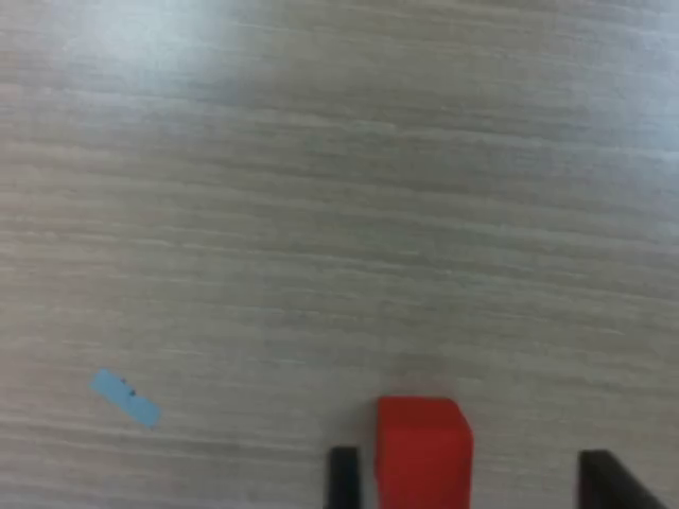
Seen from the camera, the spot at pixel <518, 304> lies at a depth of 20.2 cm.
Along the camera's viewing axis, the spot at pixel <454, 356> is 20.4 cm out.
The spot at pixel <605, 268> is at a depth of 20.0 cm.
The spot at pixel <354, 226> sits 19.7 cm from the camera.
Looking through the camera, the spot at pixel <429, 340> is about 20.3 cm away.
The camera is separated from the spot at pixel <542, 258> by 19.9 cm.
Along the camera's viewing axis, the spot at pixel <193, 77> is 19.0 cm out.
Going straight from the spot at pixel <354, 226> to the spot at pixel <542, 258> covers 5.8 cm.
